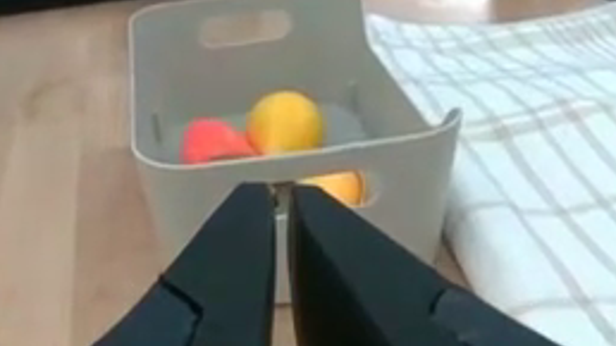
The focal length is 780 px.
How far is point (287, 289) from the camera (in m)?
0.326
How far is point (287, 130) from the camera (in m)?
0.397
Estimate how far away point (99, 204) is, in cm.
43.4
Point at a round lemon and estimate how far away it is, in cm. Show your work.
Location: (285, 127)
Edge pixels: (247, 122), (323, 122)
Size in the image = 323 - 247 = 76 px
Real size: about 4.1 cm
Distance = focal length * real size / size in the image = 780 * 4.1 / 76 = 42.1 cm
